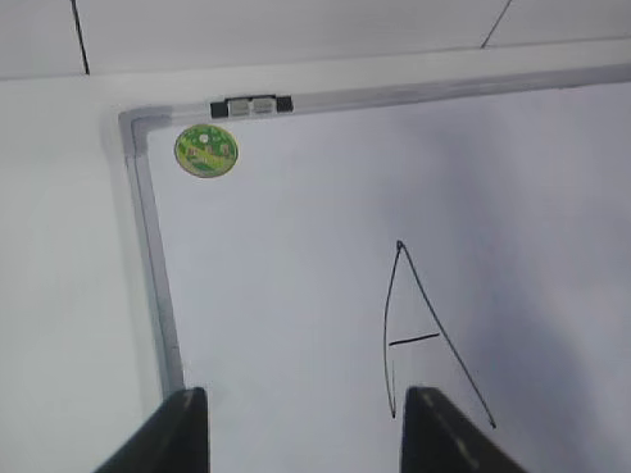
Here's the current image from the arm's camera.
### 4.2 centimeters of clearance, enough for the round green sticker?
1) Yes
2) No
2) No

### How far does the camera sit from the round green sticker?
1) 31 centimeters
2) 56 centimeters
2) 56 centimeters

